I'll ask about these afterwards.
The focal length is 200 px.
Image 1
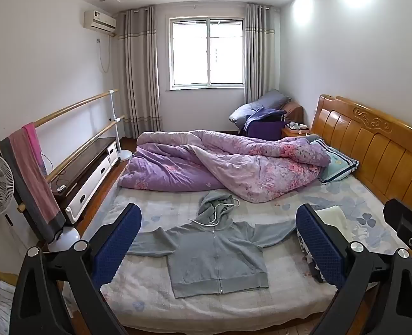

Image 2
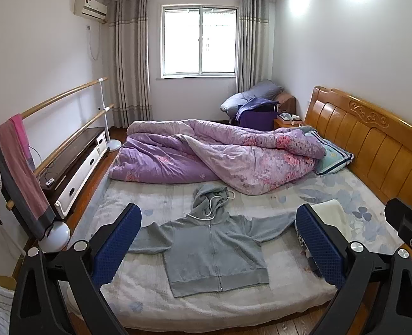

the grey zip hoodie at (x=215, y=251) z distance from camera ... 3 feet
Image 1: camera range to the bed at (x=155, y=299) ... 2 feet
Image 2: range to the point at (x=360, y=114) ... 4 feet
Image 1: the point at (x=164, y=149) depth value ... 5 feet
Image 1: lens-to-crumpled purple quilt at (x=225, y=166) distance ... 4 feet
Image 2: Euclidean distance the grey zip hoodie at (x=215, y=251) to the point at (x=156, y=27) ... 12 feet
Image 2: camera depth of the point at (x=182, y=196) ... 4 feet
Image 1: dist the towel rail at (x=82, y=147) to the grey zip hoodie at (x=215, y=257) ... 7 feet
